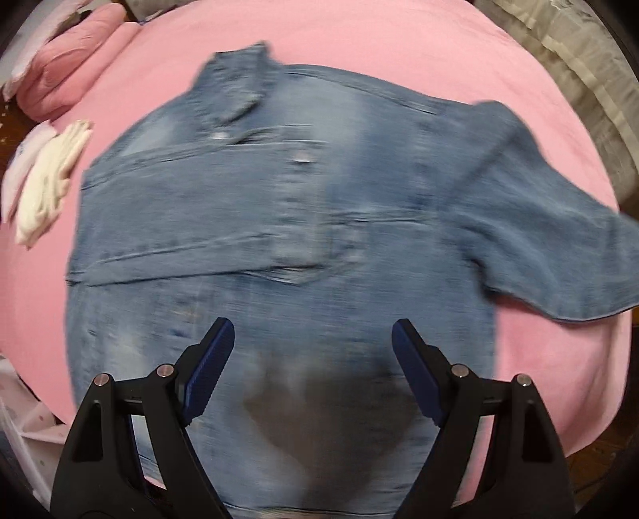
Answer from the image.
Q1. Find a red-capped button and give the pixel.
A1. I can't spot any red-capped button.

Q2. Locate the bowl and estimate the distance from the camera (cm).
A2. I can't spot any bowl.

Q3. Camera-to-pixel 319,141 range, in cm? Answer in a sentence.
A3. Pixel 319,141 lies at roughly 25.1 centimeters from the camera.

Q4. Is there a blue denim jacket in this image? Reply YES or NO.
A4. YES

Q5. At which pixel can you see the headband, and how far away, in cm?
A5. I can't find the headband in this picture.

